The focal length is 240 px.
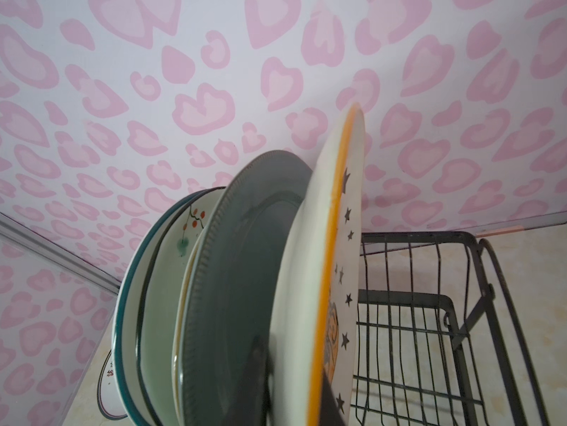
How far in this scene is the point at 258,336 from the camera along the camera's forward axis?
0.132m

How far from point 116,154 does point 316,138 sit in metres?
0.353

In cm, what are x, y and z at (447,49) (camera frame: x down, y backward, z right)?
(-17.9, -28.3, 19.3)

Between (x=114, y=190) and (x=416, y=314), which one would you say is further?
(x=114, y=190)

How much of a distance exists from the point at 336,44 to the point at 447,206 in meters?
0.350

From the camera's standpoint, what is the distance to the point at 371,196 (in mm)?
454

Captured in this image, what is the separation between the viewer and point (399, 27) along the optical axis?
0.893 feet

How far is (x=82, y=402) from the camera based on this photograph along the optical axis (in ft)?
1.825

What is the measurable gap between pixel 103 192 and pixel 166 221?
1.416 feet

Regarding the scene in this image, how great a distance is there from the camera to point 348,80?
0.314m

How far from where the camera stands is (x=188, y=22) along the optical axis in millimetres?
283

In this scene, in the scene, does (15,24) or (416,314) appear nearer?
(15,24)

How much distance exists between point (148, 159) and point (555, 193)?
2.365 feet

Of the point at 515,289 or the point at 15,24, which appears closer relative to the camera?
the point at 15,24

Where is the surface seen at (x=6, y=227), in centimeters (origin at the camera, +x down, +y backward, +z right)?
(3.2, -55.2, -65.6)

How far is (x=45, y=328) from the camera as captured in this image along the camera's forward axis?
1.995 ft

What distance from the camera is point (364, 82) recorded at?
0.315m
